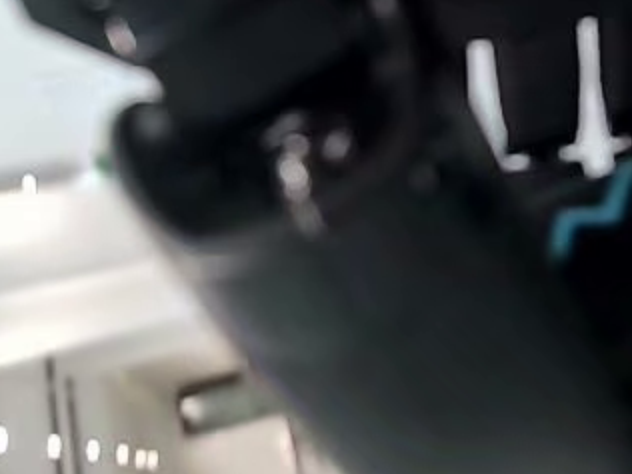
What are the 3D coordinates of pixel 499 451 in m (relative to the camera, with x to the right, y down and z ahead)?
(0.024, 0.028, 0.082)

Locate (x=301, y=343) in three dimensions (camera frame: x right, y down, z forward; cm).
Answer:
(-0.2, 1.2, 7.1)

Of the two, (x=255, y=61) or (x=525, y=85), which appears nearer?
(x=255, y=61)

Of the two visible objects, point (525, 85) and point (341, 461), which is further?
point (525, 85)

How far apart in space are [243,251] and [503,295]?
3.2cm

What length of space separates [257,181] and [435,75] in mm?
22

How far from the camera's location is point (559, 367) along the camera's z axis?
7.9 centimetres

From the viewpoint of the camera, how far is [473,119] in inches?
2.58

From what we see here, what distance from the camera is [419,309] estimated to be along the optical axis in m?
0.071

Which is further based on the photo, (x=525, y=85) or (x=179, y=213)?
(x=525, y=85)

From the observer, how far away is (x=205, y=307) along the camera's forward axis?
0.074m

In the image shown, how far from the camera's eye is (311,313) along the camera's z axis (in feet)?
0.227

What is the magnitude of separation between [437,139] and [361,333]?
2.4 centimetres

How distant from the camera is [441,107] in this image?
0.061 meters

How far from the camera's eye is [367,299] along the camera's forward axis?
2.71 inches

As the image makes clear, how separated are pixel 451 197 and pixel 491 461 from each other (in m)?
0.039

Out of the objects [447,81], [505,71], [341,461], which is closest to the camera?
[447,81]

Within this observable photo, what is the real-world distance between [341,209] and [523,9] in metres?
0.036

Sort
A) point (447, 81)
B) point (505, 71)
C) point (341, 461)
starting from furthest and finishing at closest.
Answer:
1. point (505, 71)
2. point (341, 461)
3. point (447, 81)

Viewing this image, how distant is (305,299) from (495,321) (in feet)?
0.078

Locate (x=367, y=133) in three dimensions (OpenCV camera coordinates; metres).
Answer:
(0.005, -0.011, 0.062)

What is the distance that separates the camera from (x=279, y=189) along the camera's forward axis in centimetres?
6.4

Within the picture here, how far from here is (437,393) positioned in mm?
76
